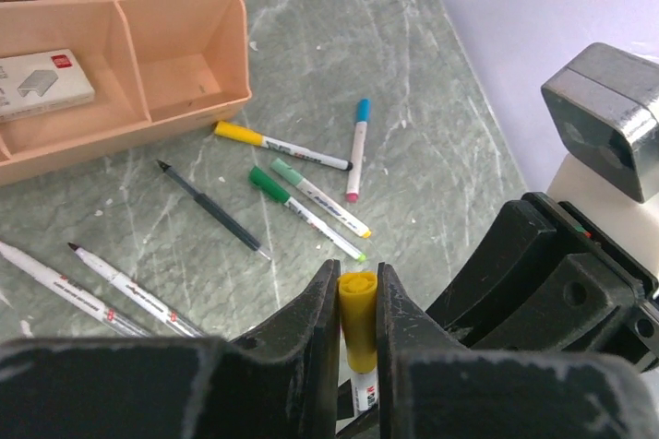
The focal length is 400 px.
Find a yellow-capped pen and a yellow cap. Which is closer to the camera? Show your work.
Yellow-capped pen: pixel (232, 131), depth ≈ 34.4 cm
Yellow cap: pixel (359, 281), depth ≈ 11.9 cm
Comparison: 11.9 < 34.4
Closer: yellow cap
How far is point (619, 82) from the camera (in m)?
0.118
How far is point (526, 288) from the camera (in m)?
0.160
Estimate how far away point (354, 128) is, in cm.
44.3
